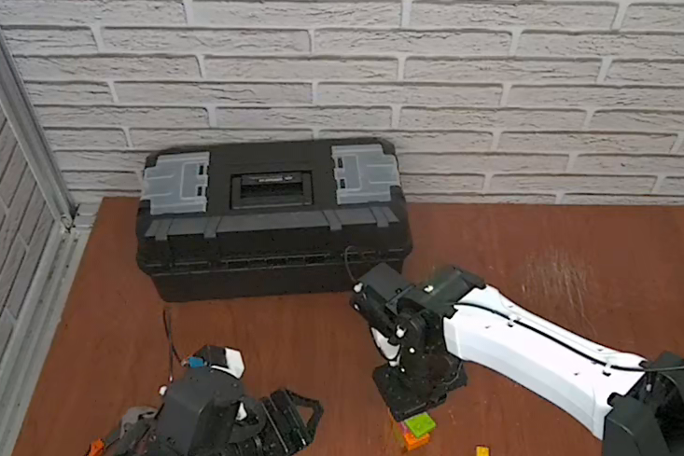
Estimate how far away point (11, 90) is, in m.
1.04
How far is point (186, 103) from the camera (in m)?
1.10
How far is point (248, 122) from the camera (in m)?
1.12
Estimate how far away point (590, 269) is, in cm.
115.6
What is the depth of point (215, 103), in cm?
109.9
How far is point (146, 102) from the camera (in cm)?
109.5
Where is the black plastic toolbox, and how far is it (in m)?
(324, 216), 0.986 m
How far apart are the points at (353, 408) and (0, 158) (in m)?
0.67
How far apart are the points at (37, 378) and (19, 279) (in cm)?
20.2
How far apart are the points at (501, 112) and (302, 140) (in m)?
0.33
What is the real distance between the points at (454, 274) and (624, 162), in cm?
66.1
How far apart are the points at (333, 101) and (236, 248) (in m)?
0.30
